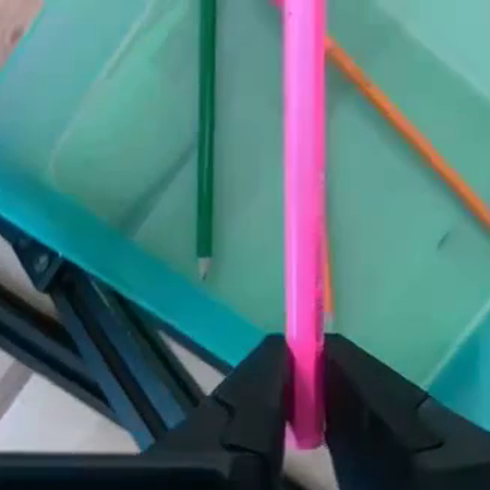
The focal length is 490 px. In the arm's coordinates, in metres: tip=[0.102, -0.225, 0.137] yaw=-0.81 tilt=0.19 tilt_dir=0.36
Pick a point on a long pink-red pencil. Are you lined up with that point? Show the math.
Long pink-red pencil: pixel (309, 336)
Where the gripper would land: (266, 260)
Error right in the image ≈ -0.003 m
Error up in the image ≈ 0.008 m, after correcting for the viewing angle (in raw pixels, the point is below the landing spot)
Image right, in the arm's axes = (cos(yaw), sin(yaw)) = (cos(-0.81), sin(-0.81)) = (0.689, -0.724)
Image up, in the arm's axes = (-sin(yaw), cos(yaw)) = (0.724, 0.689)
Move = error right × image right + error up × image up = -0.003 × (0.689, -0.724) + 0.008 × (0.724, 0.689) = (0.004, 0.008) m
Goal = tip + move = (0.102, -0.225) + (0.004, 0.008) = (0.106, -0.217) m
Length of the move = √(0.004² + 0.008²) = 0.009 m
Lined up (within 0.02 m)? 0.009 < 0.02, so yes
